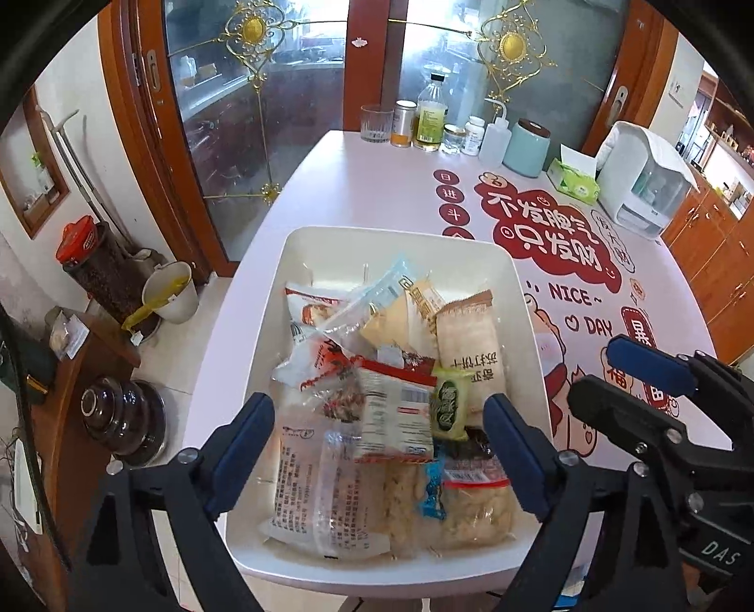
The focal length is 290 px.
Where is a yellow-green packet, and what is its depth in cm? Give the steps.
Location: (448, 411)
Edges: (430, 402), (467, 405)
Span in the image = √((467 − 430)² + (405 − 402)²) = 37 px
Real span ≈ 3.2 cm
Distance = focal length × real span / span in the image = 290 × 3.2 / 37 = 25.1 cm
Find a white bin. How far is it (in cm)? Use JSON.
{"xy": [462, 269], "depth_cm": 32.8}
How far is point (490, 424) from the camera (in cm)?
10.3
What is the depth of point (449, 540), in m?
0.197
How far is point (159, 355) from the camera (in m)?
1.010
